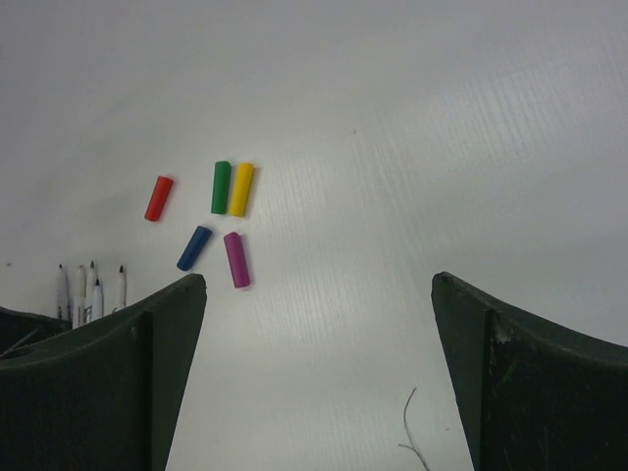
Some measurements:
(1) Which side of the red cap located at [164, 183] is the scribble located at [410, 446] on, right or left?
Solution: right
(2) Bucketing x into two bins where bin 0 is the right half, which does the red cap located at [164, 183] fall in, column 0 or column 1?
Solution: column 1
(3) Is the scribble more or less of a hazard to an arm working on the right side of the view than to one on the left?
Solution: more
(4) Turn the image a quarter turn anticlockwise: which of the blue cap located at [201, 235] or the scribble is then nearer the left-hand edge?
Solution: the blue cap
